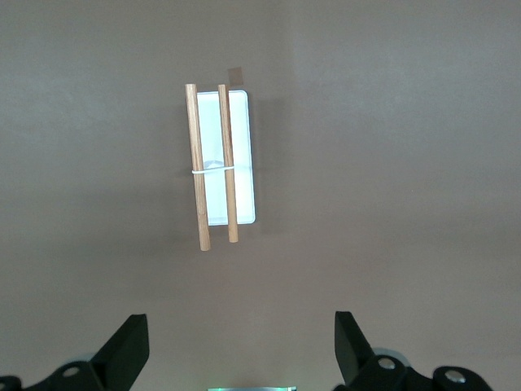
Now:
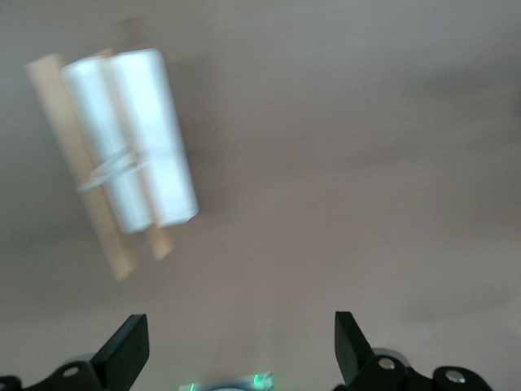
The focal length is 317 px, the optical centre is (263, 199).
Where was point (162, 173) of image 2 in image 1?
[237, 182]
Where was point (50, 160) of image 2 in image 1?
[156, 160]
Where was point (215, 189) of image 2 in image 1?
[275, 200]
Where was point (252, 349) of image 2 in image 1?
[283, 356]
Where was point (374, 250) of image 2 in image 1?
[403, 275]
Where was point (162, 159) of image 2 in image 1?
[239, 170]
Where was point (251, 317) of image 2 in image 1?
[286, 323]
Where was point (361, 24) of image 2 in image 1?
[404, 87]
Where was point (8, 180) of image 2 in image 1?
[122, 172]
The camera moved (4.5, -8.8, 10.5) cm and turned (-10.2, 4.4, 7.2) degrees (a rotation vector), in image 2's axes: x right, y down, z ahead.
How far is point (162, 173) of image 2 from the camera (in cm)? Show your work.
Match in image 1: (237, 182)
Lens distortion: small
Corrected for the turn = (237, 182) rotated by (10.2, -4.4, -7.2) degrees = (206, 129)
Shift in x = 206 - 162 = 44 px
Pixels from centre = 206 - 263 = -57 px
Depth = (focal length * move right - pixels from centre * move ahead) / shift = (317 * 4.5 - (-57) * 10.5) / 44 = (1426.5 - (-598.5)) / 44 = 2025 / 44 = 46.0 cm
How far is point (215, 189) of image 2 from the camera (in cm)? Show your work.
Match in image 1: (275, 200)
Lens distortion: small
Corrected for the turn = (275, 200) rotated by (10.2, -4.4, -7.2) degrees = (247, 143)
Shift in y = 143 - 189 = -46 px
Pixels from centre = 143 - 199 = -56 px
Depth = (focal length * move down - pixels from centre * move ahead) / shift = (317 * (-8.8) - (-56) * 10.5) / (-46) = (-2789.6 - (-588)) / (-46) = -2201.6 / (-46) = 47.9 cm
